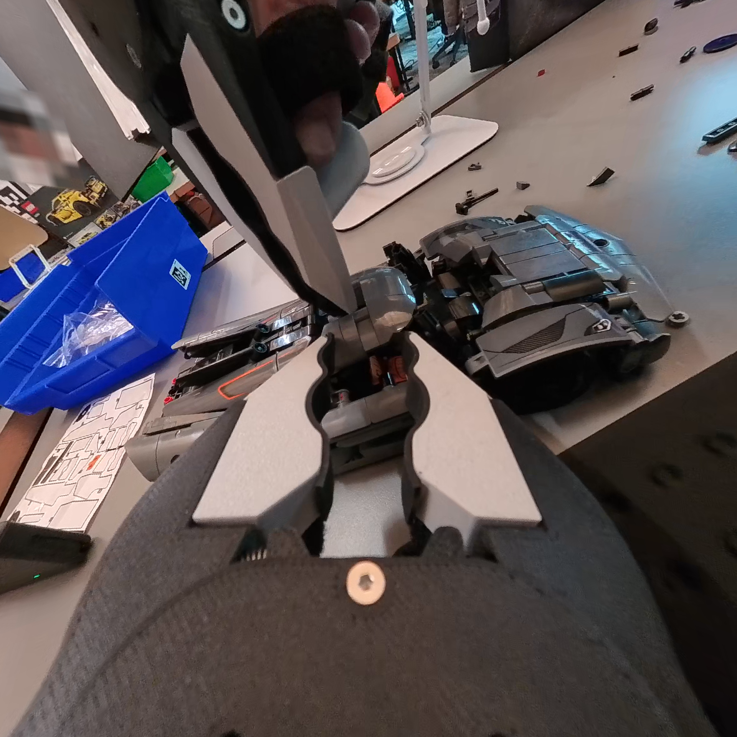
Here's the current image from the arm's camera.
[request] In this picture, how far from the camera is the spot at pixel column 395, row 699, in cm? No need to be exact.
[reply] ~4 centimeters.
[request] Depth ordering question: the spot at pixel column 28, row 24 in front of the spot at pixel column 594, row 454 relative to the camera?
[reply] Nope.
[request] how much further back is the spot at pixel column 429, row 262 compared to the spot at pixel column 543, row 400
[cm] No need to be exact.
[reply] ~11 centimeters.
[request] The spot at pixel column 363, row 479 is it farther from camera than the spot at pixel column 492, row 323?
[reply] Yep.
